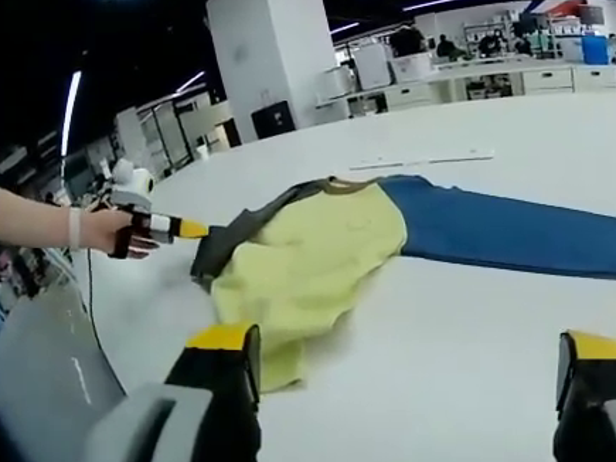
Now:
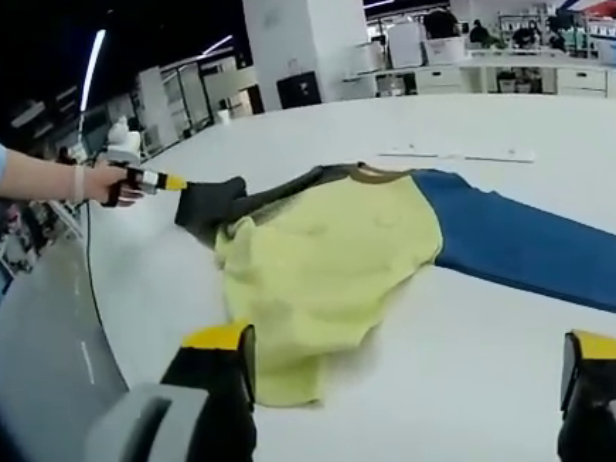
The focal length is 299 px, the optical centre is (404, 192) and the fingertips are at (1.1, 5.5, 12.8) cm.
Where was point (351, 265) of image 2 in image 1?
[325, 264]
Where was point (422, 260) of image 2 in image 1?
[389, 252]
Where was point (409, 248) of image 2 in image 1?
[377, 243]
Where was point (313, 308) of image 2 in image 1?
[291, 301]
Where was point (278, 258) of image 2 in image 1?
[259, 266]
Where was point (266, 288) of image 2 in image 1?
[249, 290]
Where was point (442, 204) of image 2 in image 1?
[407, 204]
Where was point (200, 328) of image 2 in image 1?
[202, 329]
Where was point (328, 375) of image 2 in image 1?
[307, 357]
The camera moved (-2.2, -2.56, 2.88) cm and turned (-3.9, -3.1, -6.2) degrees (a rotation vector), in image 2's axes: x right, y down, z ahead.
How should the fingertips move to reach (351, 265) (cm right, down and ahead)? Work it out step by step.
Match in image 1: (325, 264)
Lens distortion: small
Without the rotation = (325, 264) rotated by (3.9, 3.1, 6.2) degrees = (337, 234)
Shift in y = 234 - 265 = -31 px
Pixels from centre = 234 - 192 = 42 px
Depth = (focal length * move down - pixels from centre * move ahead) / shift = (299 * (-2.56) - 42 * 2.88) / (-31) = (-765.44 - 120.96) / (-31) = -886.4 / (-31) = 28.6 cm
Right of the camera ≈ -5.2 cm
Down from the camera ≈ 7.2 cm
Offset = (right, down, depth) - fingertips = (-5.2, 7.2, 28.6) - (1.1, 5.5, 12.8) = (-6.3, 1.7, 15.8) cm
Between the fingers? no
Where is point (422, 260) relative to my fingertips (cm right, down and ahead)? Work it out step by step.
Match in image 1: (389, 252)
Lens distortion: small
Without the rotation = (389, 252) rotated by (3.9, 3.1, 6.2) degrees = (400, 230)
Shift in y = 230 - 260 = -30 px
Pixels from centre = 230 - 192 = 38 px
Depth = (focal length * move down - pixels from centre * move ahead) / shift = (299 * (-2.56) - 38 * 2.88) / (-30) = (-765.44 - 109.44) / (-30) = -874.88 / (-30) = 29.2 cm
Right of the camera = (x - centre x) * depth / focal length = (422 - 404) * 29.2 / 299 = 1.8 cm
Down from the camera = (y - centre y) * depth / focal length = (260 - 192) * 29.2 / 299 = 6.6 cm
Offset = (right, down, depth) - fingertips = (1.8, 6.6, 29.2) - (1.1, 5.5, 12.8) = (0.7, 1.1, 16.4) cm
Between the fingers? no
